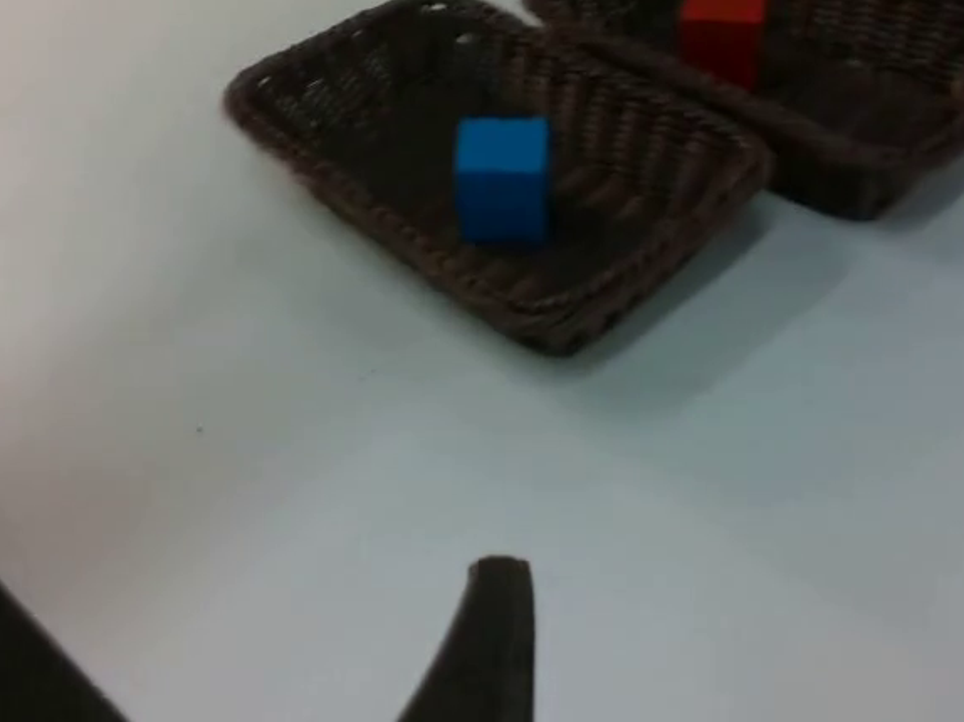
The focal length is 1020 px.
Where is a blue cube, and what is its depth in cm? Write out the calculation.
Position in the image: (502, 155)
Opposite edges: (502, 120), (502, 242)
Span in pixels = 242 - 120 = 122 px
Actual span ~ 6.8 cm
Depth = focal length * actual span / span in pixels = 1020 * 6.8 / 122 = 56.9 cm
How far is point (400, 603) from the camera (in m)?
0.445
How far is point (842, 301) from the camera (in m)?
0.556
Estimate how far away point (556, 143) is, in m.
0.644
